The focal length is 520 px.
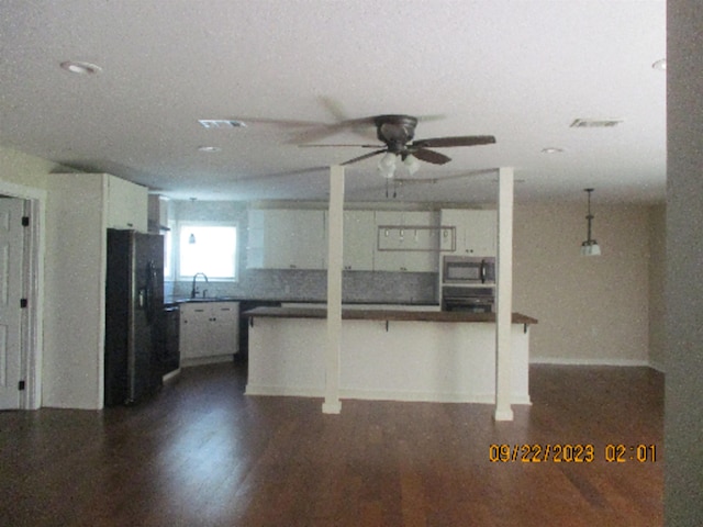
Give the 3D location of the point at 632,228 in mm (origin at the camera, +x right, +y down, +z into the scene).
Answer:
(4198, -518, 7723)

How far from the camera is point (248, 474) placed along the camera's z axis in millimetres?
3434

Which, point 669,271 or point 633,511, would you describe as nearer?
point 669,271

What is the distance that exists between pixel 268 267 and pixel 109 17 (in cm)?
577

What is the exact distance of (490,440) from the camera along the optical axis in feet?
13.9

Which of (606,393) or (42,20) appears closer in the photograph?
(42,20)

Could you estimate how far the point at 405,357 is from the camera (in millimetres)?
5539

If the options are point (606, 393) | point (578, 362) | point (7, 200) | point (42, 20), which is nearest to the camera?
point (42, 20)

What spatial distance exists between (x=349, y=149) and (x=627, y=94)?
6.97 ft

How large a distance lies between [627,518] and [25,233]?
5314mm

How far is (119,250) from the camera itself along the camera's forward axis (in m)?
5.11

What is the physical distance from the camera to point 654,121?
10.9ft

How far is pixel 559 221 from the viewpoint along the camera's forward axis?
779cm

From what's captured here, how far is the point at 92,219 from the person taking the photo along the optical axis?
5004mm

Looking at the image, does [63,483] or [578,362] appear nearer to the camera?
[63,483]

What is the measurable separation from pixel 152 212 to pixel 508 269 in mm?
4651

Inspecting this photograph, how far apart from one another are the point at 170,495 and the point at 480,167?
3.82 metres

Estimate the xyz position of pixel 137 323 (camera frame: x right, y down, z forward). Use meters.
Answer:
(-2.15, 0.60, 5.20)

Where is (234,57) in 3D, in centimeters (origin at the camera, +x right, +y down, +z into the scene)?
(-55, -96, 241)

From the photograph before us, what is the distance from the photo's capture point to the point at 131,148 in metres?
4.39

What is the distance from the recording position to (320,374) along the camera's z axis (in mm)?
5594

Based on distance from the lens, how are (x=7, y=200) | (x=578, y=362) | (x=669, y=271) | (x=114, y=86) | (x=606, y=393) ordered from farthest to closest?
(x=578, y=362), (x=606, y=393), (x=7, y=200), (x=114, y=86), (x=669, y=271)

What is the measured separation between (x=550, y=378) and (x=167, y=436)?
4.75m
